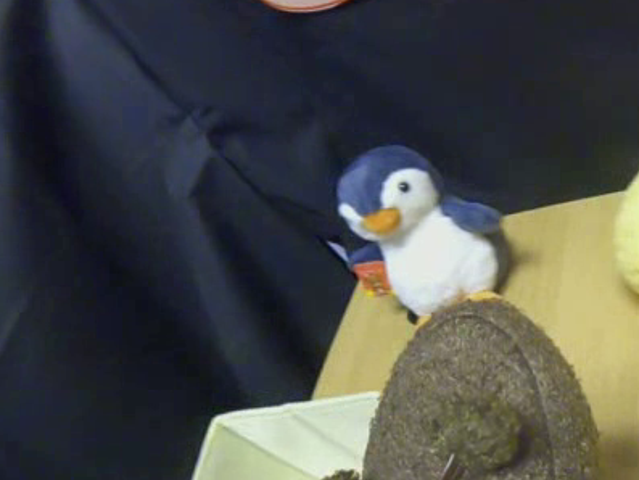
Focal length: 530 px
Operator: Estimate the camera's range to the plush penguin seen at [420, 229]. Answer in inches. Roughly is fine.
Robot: Around 21 inches
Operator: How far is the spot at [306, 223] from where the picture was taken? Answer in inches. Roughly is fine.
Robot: Around 41 inches
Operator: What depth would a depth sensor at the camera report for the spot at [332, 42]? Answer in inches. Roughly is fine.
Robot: Around 30 inches
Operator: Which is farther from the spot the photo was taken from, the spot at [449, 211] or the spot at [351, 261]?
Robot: The spot at [351, 261]
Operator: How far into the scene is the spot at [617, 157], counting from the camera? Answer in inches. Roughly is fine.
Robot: Around 25 inches
